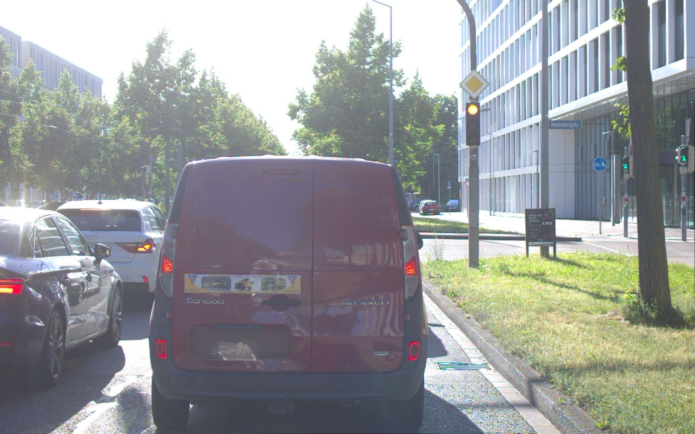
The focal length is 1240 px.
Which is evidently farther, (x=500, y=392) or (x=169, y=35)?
(x=169, y=35)

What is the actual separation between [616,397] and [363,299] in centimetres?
221

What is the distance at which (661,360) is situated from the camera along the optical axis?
10.6 m

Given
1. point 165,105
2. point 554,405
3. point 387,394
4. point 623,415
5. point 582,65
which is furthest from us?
point 582,65

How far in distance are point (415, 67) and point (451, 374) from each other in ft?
194

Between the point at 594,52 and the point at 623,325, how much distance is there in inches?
2318

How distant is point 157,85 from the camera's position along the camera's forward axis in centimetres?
6702

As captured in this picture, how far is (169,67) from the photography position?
6889cm

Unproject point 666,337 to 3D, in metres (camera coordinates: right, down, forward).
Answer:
(3.24, 1.25, 12.53)

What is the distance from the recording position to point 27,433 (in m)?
7.95

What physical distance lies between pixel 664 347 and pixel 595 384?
2659mm

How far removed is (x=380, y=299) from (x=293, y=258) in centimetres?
59

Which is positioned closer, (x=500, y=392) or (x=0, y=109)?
(x=500, y=392)

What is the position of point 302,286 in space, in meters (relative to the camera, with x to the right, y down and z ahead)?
(-0.26, 0.44, 7.48)

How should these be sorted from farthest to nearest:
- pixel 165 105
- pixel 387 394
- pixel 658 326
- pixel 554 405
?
1. pixel 165 105
2. pixel 658 326
3. pixel 554 405
4. pixel 387 394

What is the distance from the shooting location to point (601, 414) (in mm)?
8162

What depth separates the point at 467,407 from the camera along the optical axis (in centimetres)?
919

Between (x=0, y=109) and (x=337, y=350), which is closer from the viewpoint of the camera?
(x=337, y=350)

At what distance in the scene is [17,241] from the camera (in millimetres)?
9637

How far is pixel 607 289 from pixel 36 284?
37.2ft

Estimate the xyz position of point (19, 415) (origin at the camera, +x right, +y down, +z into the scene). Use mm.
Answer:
(-2262, 1399, 8599)

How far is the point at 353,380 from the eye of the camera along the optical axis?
295 inches

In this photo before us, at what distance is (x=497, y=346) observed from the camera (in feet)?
39.8
